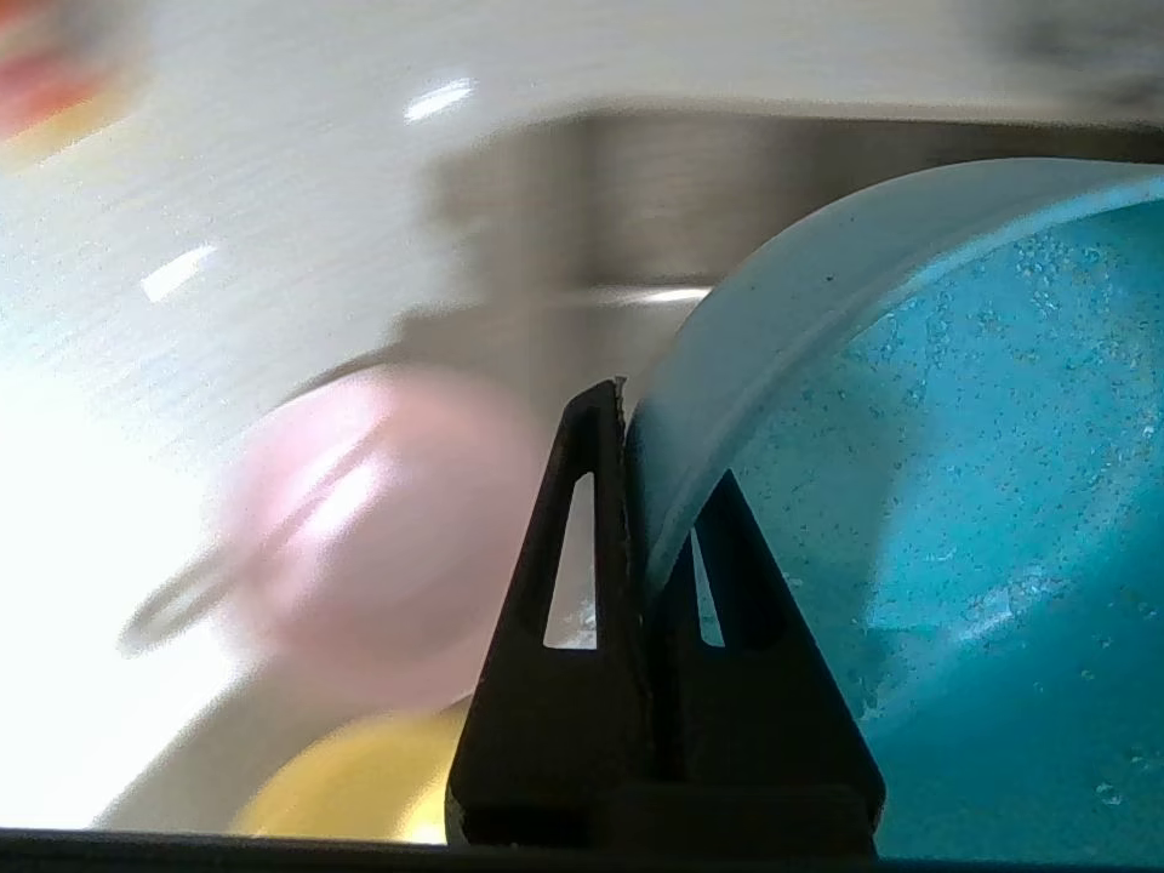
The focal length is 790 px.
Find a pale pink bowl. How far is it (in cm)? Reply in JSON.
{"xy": [388, 474], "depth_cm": 32.5}
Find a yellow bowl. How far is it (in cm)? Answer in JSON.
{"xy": [357, 789], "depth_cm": 29.4}
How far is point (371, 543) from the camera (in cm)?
32.0
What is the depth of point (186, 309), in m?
0.33
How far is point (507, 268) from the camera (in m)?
0.35
